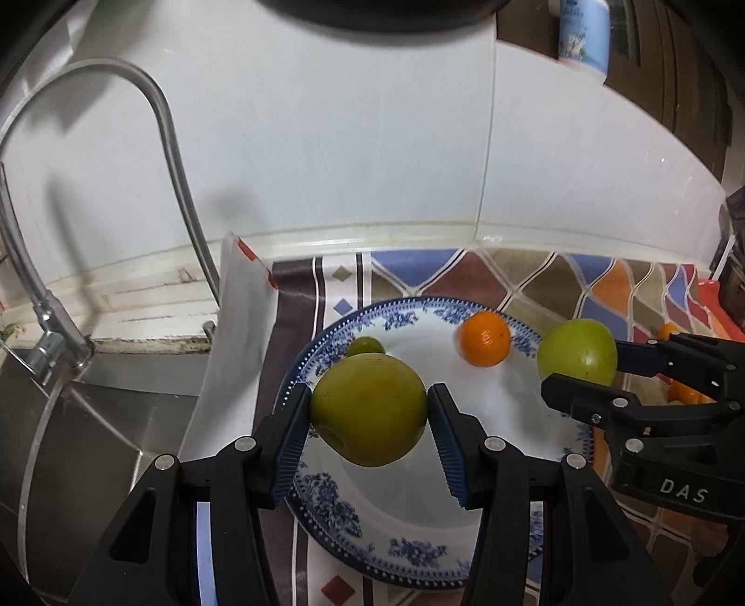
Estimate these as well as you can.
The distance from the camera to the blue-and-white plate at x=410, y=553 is 108 millimetres.
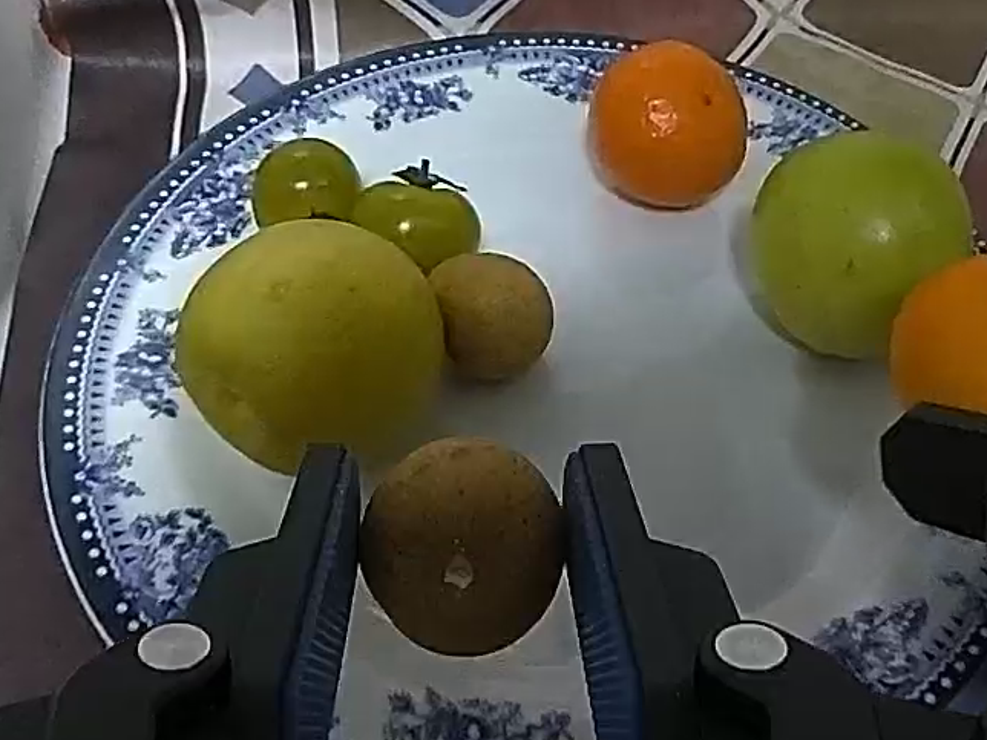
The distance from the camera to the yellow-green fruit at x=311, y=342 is 157 millimetres.
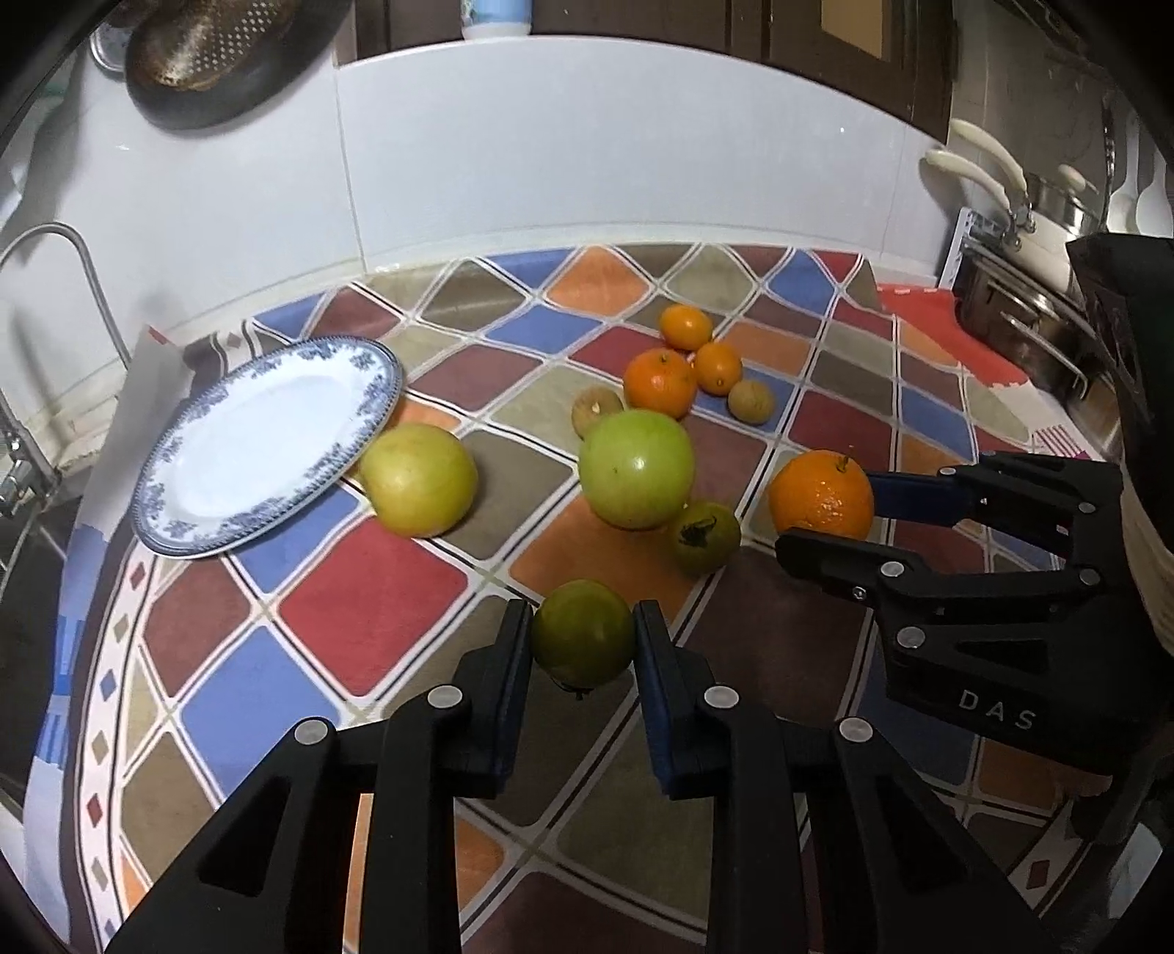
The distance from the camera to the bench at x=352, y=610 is 166 millimetres.
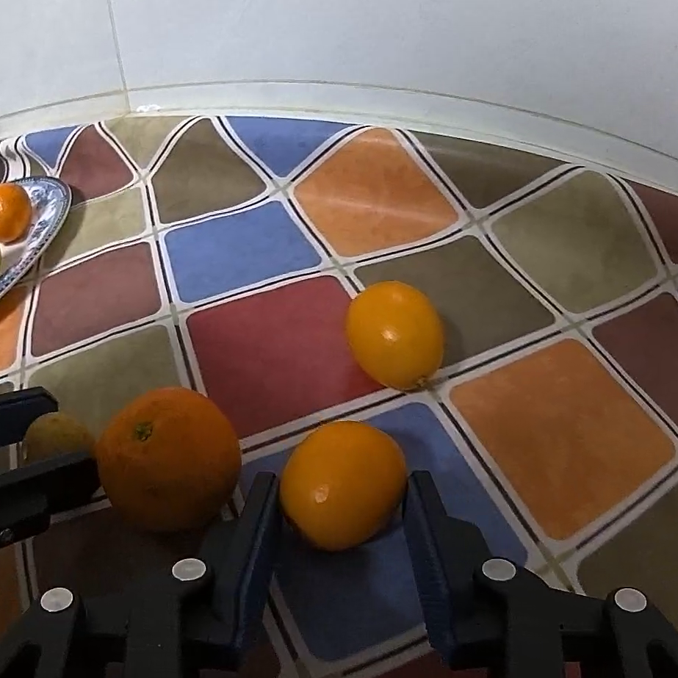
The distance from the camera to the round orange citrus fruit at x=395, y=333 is 143 millimetres.
